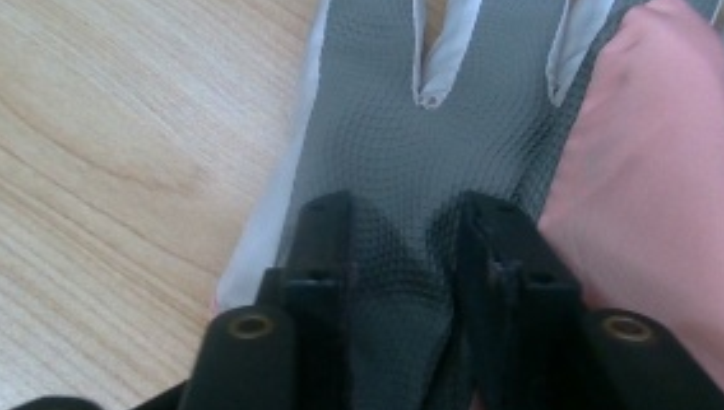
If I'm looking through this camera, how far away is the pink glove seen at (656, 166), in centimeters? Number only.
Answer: 9.8
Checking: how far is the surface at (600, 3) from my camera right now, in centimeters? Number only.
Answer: 11.0
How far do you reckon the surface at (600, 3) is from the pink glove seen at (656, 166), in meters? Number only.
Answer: 0.036
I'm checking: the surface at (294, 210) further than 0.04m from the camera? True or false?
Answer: true
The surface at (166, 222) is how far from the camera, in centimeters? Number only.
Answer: 12.5
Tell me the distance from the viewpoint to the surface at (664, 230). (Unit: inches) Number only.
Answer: 3.8
